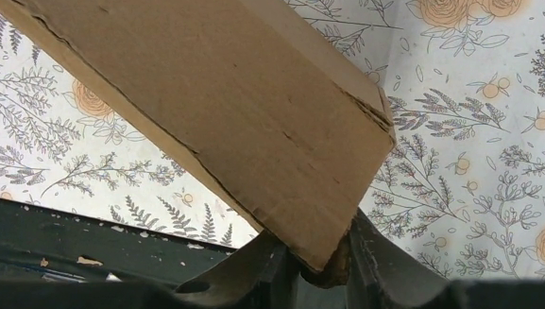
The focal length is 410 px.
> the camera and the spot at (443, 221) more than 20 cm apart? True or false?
True.
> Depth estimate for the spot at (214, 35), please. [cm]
14.5
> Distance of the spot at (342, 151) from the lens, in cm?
13.6
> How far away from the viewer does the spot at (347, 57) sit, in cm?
30.8
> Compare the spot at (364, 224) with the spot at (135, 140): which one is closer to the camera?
spot at (364, 224)
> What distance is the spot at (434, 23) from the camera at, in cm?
29.1
